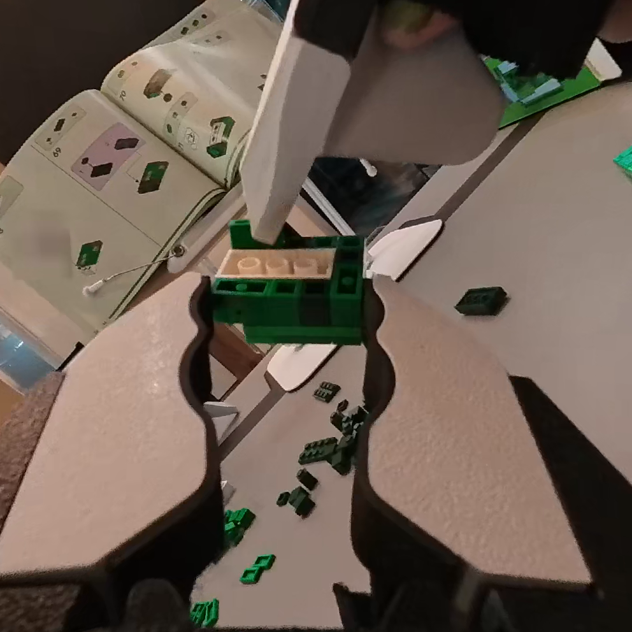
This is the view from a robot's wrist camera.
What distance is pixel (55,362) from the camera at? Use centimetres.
I'd say 369.3 cm.
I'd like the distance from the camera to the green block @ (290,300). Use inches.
5.1 in or so.
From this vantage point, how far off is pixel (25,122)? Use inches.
Pixel (25,122) sits about 19.2 in away.
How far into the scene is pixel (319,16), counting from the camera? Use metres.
Maybe 0.106 m.
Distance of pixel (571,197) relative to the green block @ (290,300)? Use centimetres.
Just about 28.4 cm.
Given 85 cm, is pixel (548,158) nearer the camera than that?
yes
